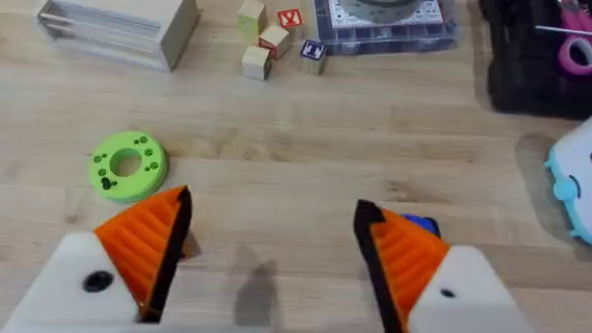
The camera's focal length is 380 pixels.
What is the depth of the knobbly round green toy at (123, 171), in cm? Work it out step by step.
True span ≈ 8.5 cm
Edge pixels: (101, 194), (154, 141)
Span in pixels = √((154 - 101)² + (194 - 141)²) = 75 px
Depth = focal length × true span / span in pixels = 380 × 8.5 / 75 = 43.1 cm
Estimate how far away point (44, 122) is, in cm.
49.3
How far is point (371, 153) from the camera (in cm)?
46.7
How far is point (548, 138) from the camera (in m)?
0.471
